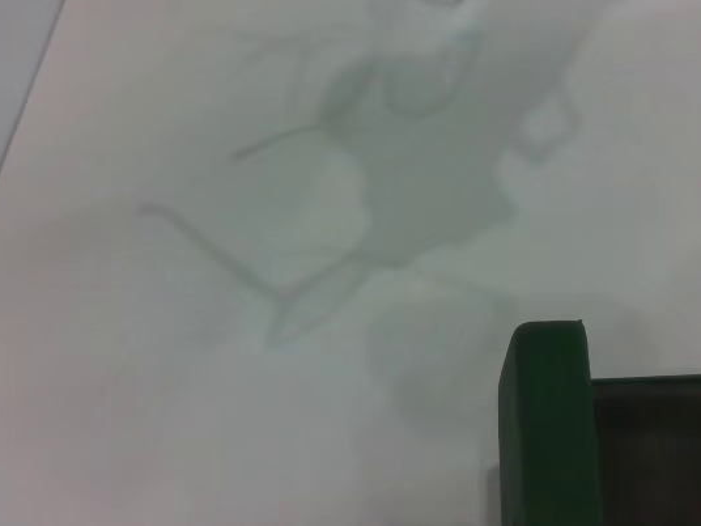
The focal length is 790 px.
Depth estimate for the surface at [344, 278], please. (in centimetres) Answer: 35.5 centimetres from the camera.
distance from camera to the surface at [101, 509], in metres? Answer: Around 0.339 metres.
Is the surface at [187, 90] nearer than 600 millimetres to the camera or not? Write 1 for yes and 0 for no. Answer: 1
